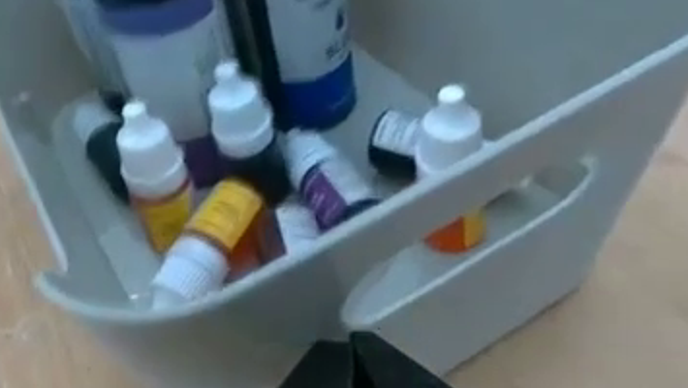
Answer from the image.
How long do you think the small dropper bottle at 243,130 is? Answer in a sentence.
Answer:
I'd guess 39 millimetres.
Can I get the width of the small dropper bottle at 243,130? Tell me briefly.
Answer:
About 16 millimetres.
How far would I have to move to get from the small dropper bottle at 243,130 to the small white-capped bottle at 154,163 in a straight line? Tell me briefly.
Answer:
About 26 millimetres.
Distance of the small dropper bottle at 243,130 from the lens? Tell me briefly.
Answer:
About 175 millimetres.
